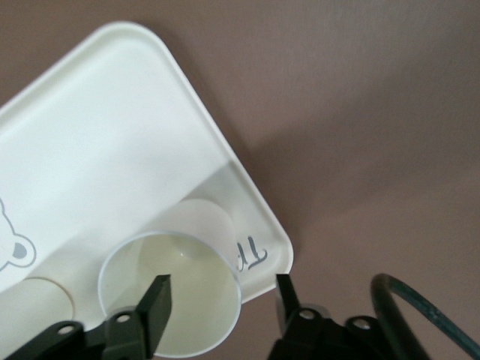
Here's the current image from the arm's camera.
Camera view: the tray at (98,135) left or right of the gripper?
left

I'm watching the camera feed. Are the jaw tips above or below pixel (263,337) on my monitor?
above

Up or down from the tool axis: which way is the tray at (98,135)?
up

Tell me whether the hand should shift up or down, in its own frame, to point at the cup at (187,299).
down

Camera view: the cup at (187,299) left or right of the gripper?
left

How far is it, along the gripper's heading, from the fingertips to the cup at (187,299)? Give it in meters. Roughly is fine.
0.03 meters

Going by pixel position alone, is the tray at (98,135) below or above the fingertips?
above

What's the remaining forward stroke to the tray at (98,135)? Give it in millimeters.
62 millimeters

